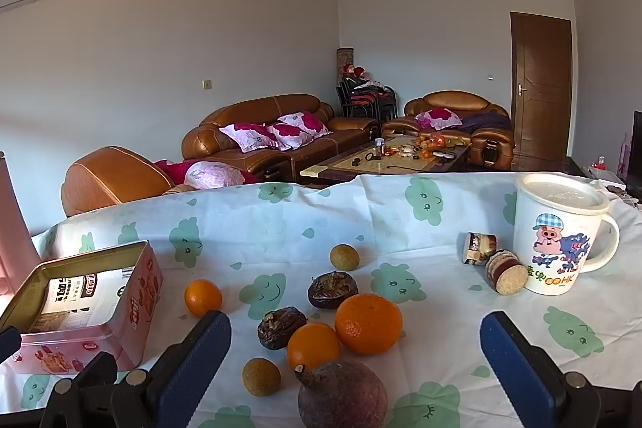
Input: If I want to set a napkin beside the small yellow fruit at column 261, row 374 on the side away from the orange at column 368, row 323, which side of the small yellow fruit at column 261, row 374 is that in the image, left or right?
Output: Left.
Input: With the camera turned upside down around its lens axis, which side of the small yellow fruit at column 261, row 374 would the orange at column 368, row 323 be on, right or left?
Output: Left.
